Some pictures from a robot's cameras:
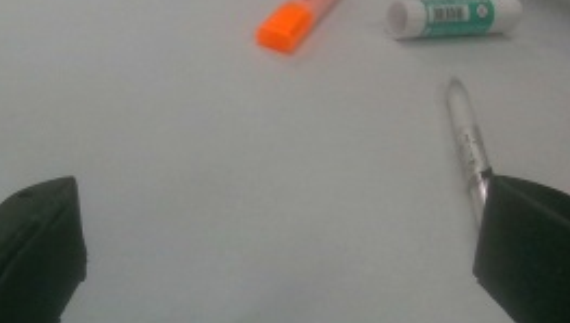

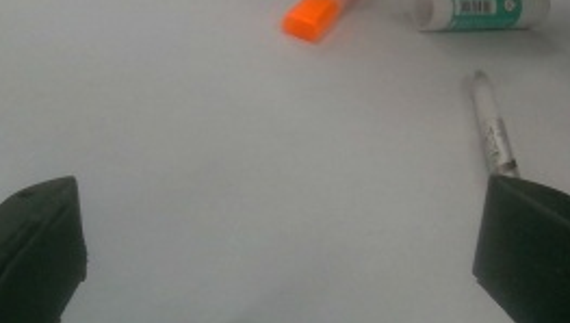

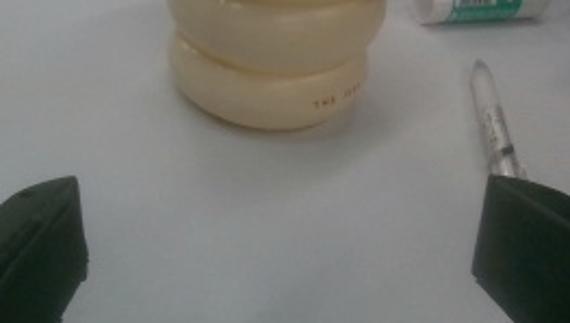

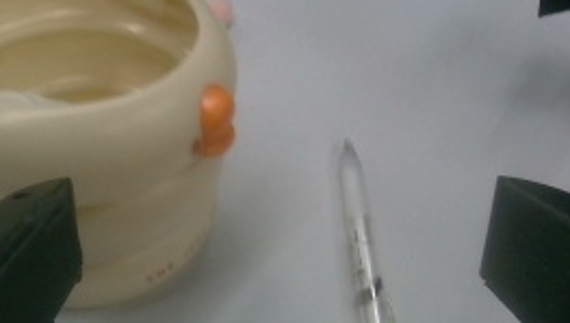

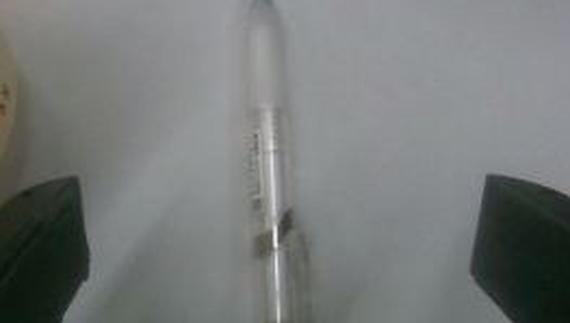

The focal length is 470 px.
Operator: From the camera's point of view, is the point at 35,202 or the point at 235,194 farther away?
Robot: the point at 235,194
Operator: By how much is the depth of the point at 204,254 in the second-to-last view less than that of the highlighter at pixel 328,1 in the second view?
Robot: 11.1 cm
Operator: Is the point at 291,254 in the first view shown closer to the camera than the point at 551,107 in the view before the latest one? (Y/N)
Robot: Y
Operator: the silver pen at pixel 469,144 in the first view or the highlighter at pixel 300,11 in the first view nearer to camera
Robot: the silver pen
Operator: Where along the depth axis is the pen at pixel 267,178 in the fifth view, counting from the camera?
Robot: roughly 13.8 cm
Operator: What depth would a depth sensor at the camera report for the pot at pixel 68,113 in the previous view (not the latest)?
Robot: roughly 11.1 cm
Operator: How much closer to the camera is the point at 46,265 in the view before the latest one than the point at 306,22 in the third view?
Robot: 11.6 cm
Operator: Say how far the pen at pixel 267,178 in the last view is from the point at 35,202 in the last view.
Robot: roughly 7.1 cm
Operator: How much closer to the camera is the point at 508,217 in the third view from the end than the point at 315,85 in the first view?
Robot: 18.3 cm
